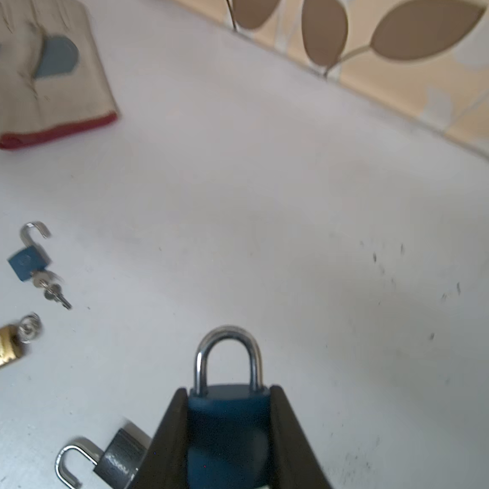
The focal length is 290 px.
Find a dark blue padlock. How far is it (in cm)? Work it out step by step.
Pixel: (229, 409)
Endpoints: (188, 409), (269, 409)
Size in pixels = 269 − 188 = 81 px
Physical size ≈ 2.2 cm
Distance = focal length × physical size ÷ size in pixels = 290 × 2.2 ÷ 81 = 7.9 cm
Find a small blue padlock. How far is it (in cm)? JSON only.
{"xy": [29, 261], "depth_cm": 27.0}
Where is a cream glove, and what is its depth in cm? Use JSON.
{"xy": [40, 68], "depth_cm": 35.5}
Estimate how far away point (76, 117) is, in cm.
33.5
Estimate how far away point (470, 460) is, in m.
0.258
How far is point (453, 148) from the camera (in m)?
0.400
